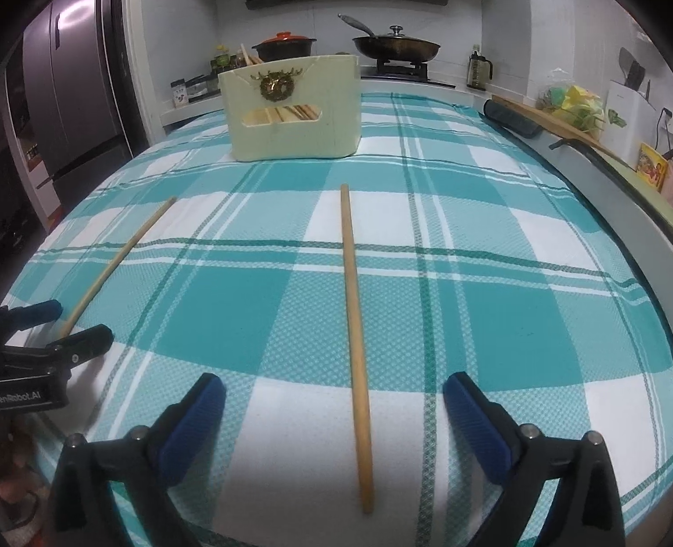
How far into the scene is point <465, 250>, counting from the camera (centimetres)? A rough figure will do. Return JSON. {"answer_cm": 17}
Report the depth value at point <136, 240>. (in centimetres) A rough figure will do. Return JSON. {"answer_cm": 20}
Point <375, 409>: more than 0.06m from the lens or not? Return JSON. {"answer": true}
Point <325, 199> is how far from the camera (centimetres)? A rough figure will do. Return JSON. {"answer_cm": 22}
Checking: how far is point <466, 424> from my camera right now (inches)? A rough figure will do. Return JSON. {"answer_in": 3}
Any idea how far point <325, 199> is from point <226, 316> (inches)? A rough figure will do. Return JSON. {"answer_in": 5}
